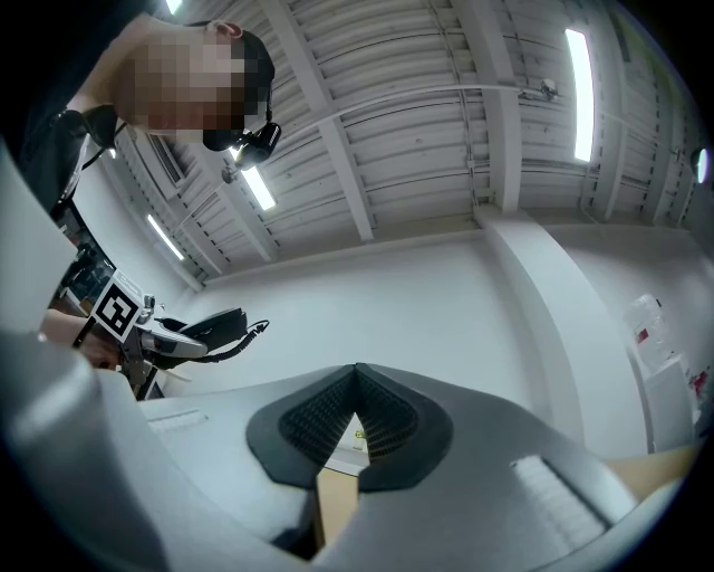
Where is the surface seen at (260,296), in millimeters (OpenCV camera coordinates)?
(-1394, 162, 2218)

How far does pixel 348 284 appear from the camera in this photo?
1.772m

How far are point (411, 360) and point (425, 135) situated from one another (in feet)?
6.580

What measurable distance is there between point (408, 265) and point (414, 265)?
0.056m

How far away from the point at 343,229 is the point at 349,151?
3.280ft

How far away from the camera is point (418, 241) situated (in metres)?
1.766

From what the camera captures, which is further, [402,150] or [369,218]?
[369,218]

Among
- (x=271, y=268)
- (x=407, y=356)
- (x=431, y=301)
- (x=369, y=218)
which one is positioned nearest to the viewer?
(x=407, y=356)

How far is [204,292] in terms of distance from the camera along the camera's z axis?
3.272 m

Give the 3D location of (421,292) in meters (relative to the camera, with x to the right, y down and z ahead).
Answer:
(0.547, 0.059, 1.404)

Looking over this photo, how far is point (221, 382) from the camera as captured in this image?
1.470 metres

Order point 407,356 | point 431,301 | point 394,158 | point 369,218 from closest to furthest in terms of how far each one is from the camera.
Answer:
point 407,356, point 431,301, point 394,158, point 369,218

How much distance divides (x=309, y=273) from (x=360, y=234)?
83.6 cm

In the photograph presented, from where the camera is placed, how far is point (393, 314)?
4.461ft

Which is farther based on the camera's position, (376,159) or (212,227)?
(212,227)

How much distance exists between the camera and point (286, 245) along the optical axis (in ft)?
8.540

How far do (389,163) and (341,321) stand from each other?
1679 millimetres

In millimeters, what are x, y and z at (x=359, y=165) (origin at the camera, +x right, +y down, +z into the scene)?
(21, -1295, 1606)

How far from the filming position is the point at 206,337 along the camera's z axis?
0.224 meters

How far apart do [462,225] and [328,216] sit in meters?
1.647

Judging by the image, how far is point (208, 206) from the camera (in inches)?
85.88

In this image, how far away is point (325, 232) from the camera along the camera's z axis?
7.619ft

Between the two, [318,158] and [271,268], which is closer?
[318,158]
